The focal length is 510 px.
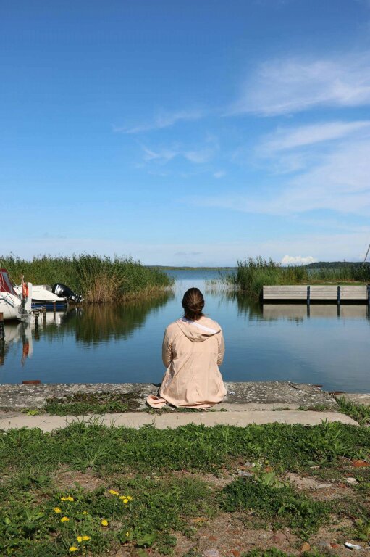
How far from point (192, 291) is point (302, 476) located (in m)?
2.42

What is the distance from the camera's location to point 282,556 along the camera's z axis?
9.67ft

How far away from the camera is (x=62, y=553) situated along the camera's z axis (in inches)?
118

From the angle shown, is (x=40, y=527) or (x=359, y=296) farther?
(x=359, y=296)

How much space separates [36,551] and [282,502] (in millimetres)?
1641

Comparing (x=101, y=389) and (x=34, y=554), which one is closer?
(x=34, y=554)

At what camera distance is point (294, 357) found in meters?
14.1

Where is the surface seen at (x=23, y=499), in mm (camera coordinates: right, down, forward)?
(-1133, 1547, 3602)

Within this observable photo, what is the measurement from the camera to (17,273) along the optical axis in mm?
30266

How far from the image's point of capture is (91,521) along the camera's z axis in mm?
3246

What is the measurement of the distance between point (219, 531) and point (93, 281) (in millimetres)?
29086

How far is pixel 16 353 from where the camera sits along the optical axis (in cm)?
1550

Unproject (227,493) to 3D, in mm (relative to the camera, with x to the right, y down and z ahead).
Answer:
(311, 1561, 3730)

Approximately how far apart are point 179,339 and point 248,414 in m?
1.15

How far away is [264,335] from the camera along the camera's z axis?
60.0ft

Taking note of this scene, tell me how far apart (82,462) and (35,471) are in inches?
15.1

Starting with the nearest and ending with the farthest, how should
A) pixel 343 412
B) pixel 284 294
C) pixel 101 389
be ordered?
1. pixel 343 412
2. pixel 101 389
3. pixel 284 294

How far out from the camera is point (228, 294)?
127ft

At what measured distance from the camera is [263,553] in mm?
3018

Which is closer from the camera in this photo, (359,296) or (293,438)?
(293,438)

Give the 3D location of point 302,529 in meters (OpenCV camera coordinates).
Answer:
(0.75, 1.61, 3.30)

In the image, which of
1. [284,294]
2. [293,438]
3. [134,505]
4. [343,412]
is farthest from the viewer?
[284,294]

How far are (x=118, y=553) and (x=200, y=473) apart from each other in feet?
3.98
